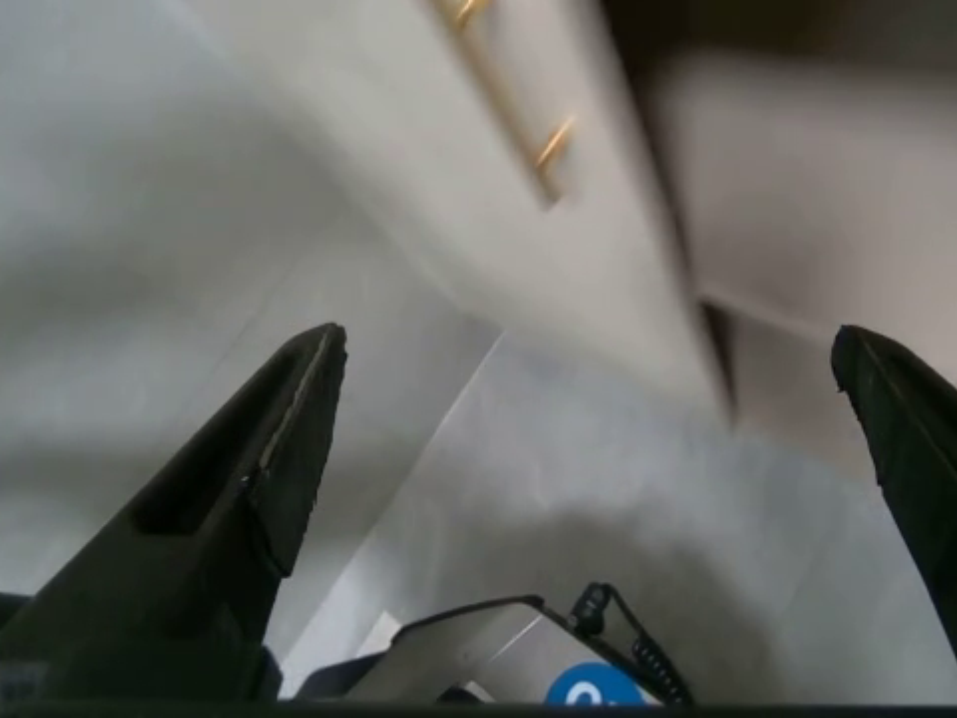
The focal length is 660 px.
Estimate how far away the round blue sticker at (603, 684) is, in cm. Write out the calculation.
Real span ≈ 7.6 cm
Edge pixels: (553, 684), (635, 684)
Apparent span = 635 - 553 = 82 px
Distance = focal length · real span / apparent span = 660 · 7.6 / 82 = 61.2 cm
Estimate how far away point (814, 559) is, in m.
0.798
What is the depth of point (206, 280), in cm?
65.1
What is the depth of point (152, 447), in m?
0.680
